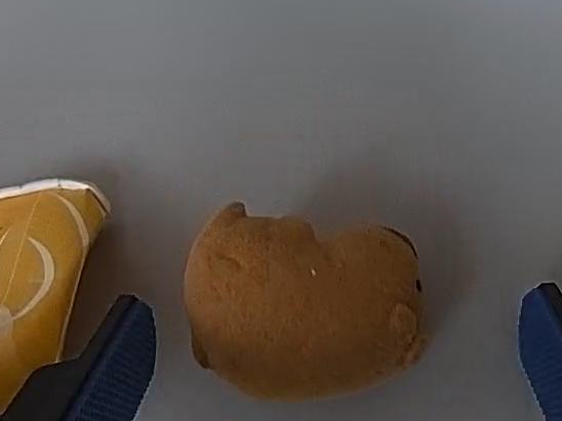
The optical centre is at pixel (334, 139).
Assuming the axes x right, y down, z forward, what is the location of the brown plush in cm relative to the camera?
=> (-0.5, 3.0, 10.6)
